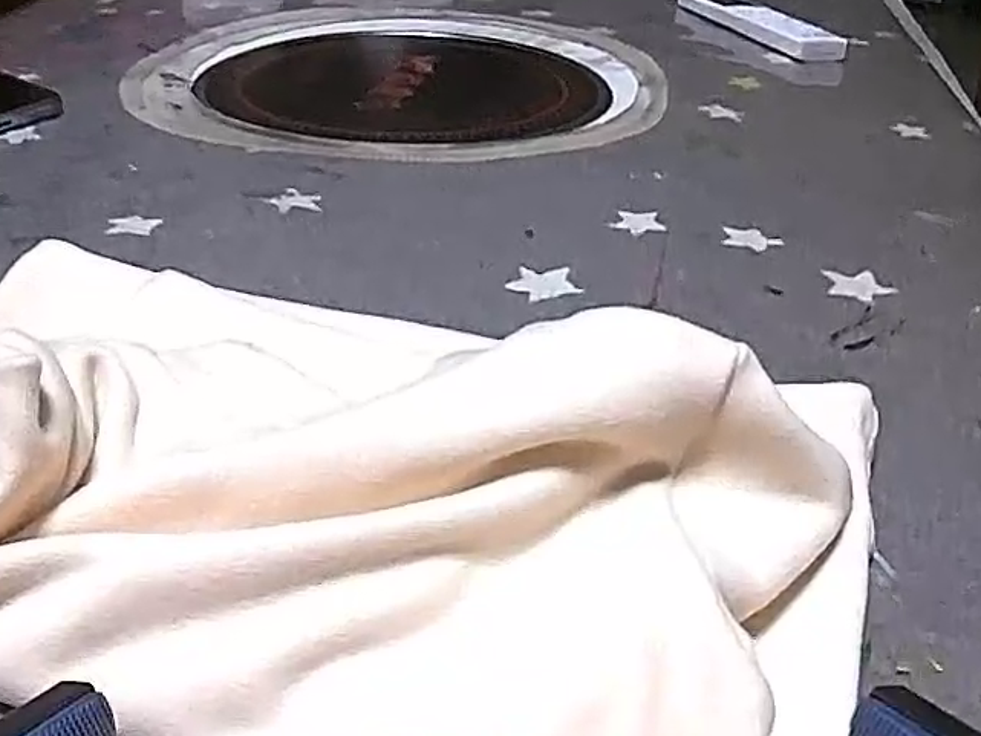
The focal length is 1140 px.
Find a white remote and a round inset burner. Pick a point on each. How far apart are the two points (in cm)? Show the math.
White remote: at (782, 32), depth ≈ 73.8 cm
Round inset burner: at (383, 87), depth ≈ 63.8 cm
Offset in the image plane ≈ 27.6 cm
Depth offset = 73.8 − 63.8 = 10.0 cm
Straight-line distance = √(offset in the image plane² + depth offset²) = √(27.6² + 10.0²) = 29.4 cm
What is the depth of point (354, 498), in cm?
24.8
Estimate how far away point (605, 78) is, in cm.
66.6
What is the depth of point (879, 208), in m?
0.506
